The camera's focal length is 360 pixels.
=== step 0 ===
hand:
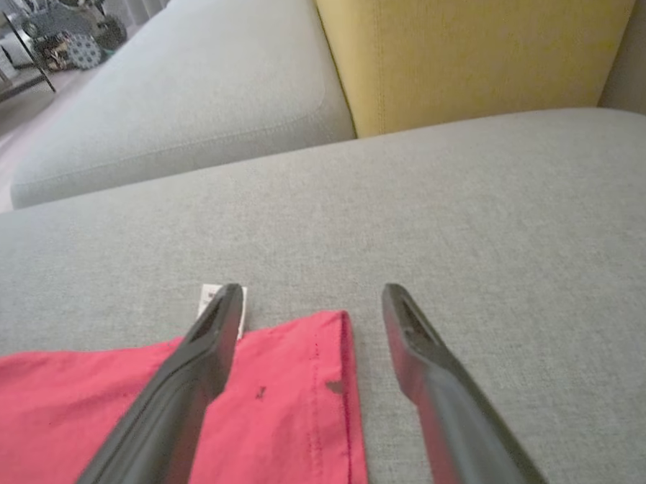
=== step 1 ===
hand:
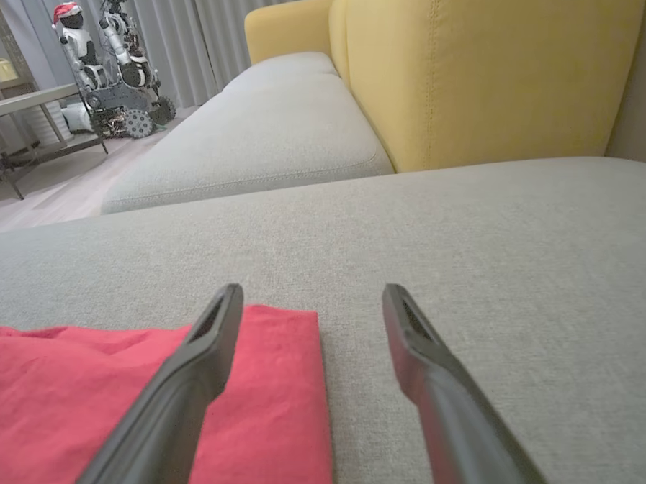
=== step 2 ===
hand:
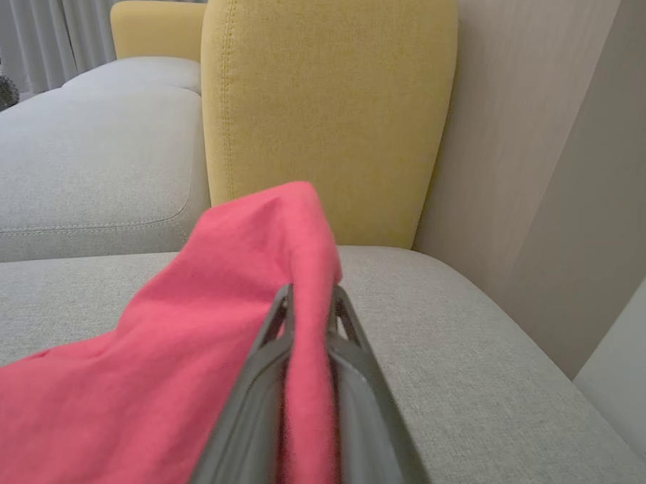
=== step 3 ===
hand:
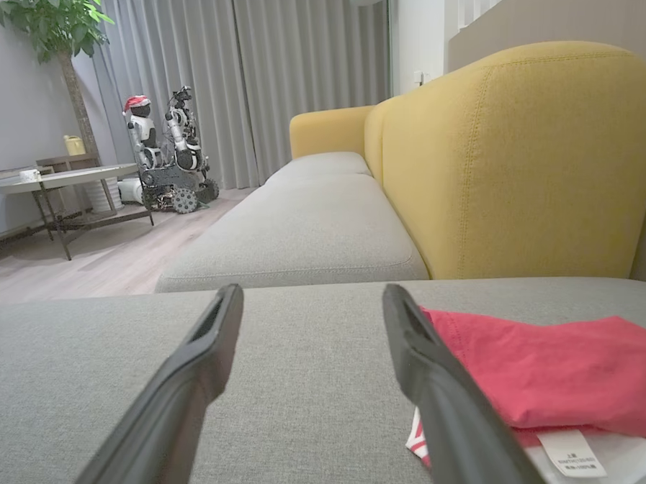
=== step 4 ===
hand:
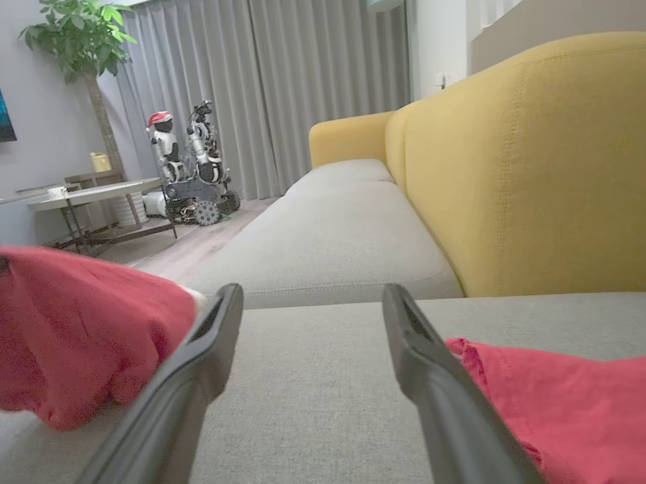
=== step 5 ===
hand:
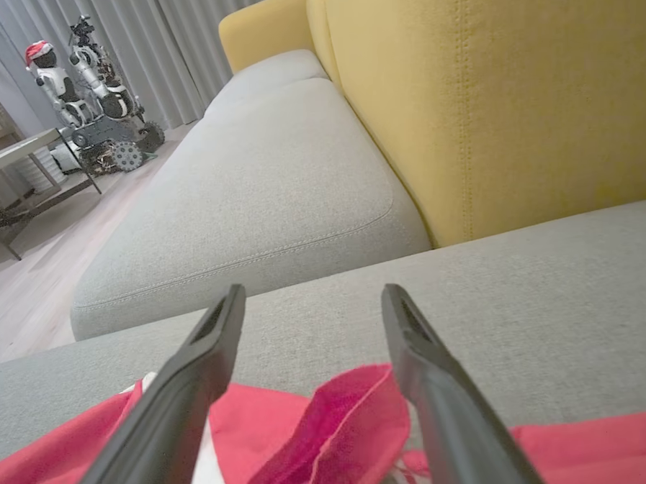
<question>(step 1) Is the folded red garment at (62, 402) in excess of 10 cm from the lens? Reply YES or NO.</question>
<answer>YES</answer>
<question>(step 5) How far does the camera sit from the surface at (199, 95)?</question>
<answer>329 cm</answer>
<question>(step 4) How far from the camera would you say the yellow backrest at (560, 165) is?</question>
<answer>50 cm</answer>
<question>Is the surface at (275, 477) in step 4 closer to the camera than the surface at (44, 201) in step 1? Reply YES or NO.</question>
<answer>YES</answer>
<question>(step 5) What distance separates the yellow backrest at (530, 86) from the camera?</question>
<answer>35 cm</answer>
